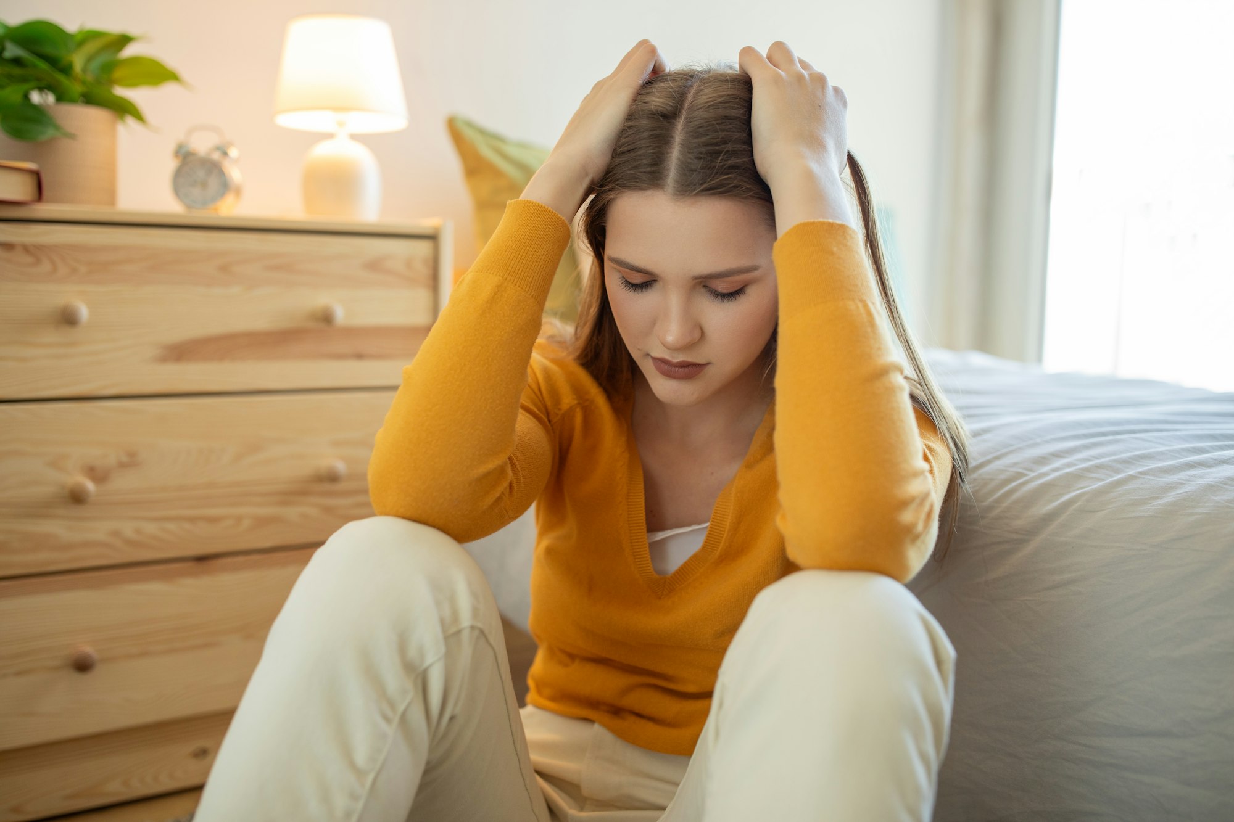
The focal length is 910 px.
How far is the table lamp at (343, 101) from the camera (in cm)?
150.7
